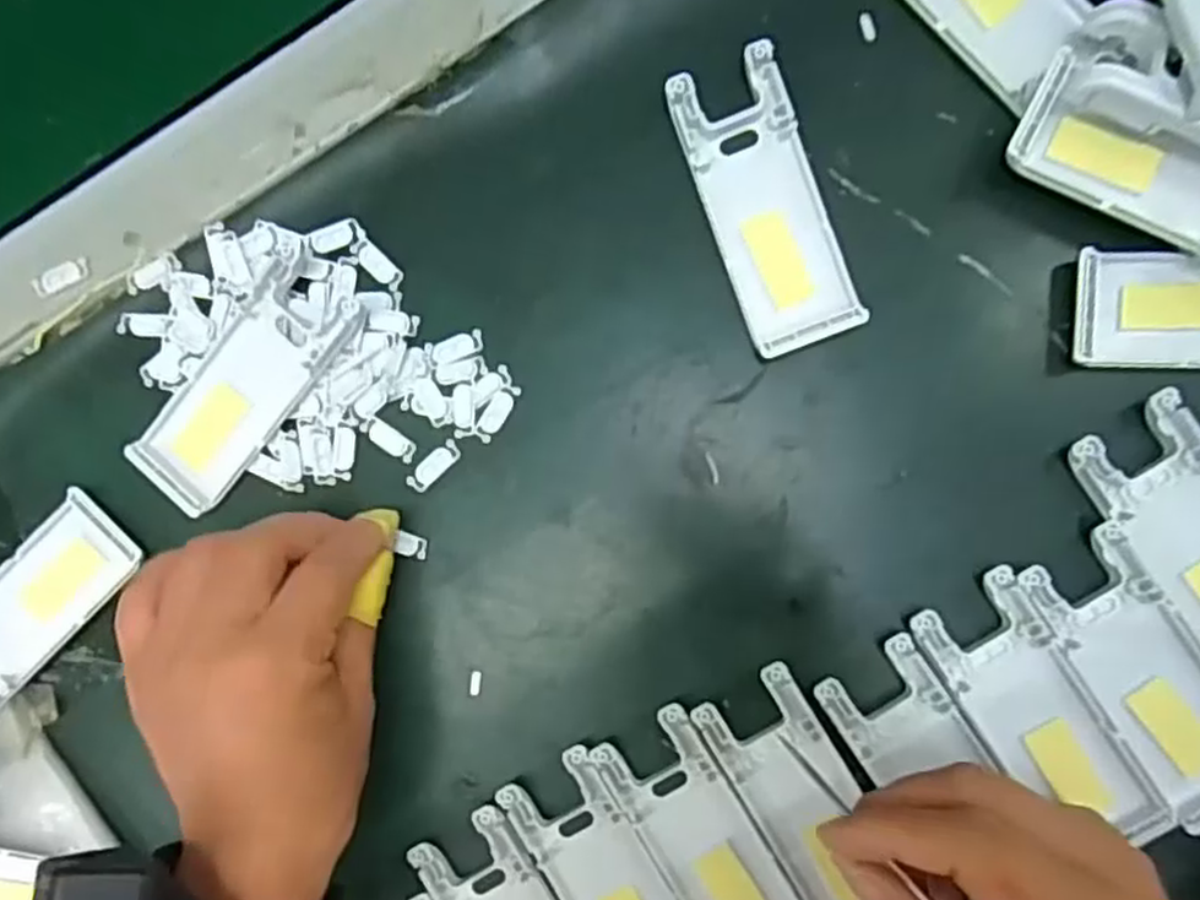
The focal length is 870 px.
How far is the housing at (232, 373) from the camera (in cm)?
33.6
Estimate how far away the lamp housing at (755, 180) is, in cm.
31.5
